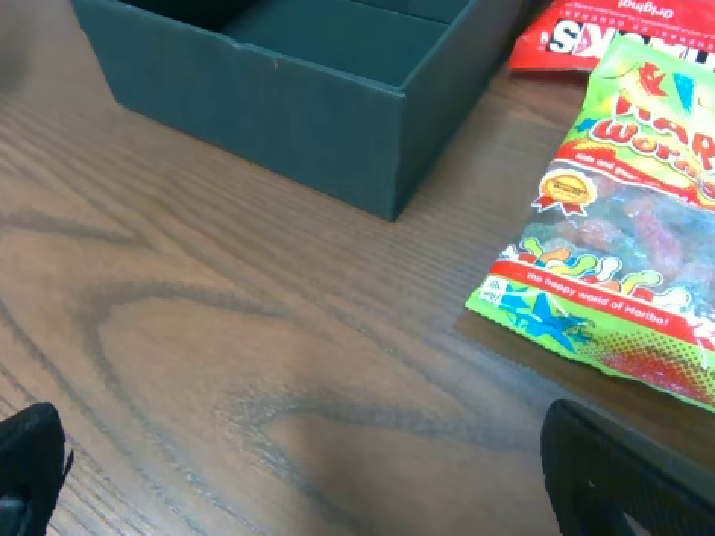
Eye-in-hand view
For the next grasp on the packet @ (635, 283), shift left or shift right?

Looks like right.

tcp to the packet @ (635, 283) along the approach axis, how far
Give it in metres.

0.106m along the approach axis.

